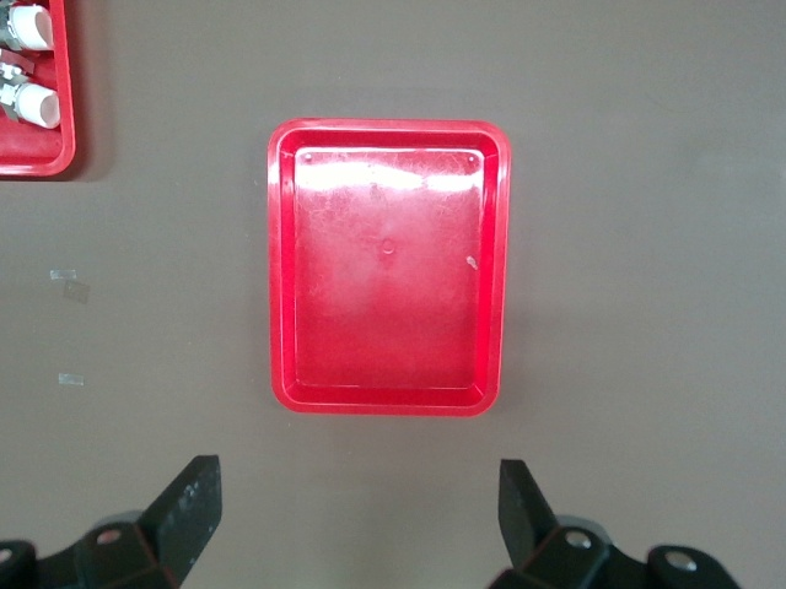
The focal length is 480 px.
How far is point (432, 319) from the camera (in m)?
0.57
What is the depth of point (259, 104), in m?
0.54
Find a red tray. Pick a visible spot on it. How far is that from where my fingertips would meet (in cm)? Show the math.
Where the fingertips would meet: pixel (364, 469), depth ~ 16.4 cm
Red tray: pixel (388, 209), depth ~ 55.2 cm
Forward = object depth - fingertip depth = 55.2 - 16.4 = 38.8 cm
Right of the fingertips ~ 0.2 cm
Down from the fingertips ~ -16.1 cm
Distance = sqrt(forward**2 + right**2 + down**2) = sqrt(38.8**2 + 0.2**2 + (-16.1)**2) = 42.0 cm
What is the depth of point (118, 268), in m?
0.57
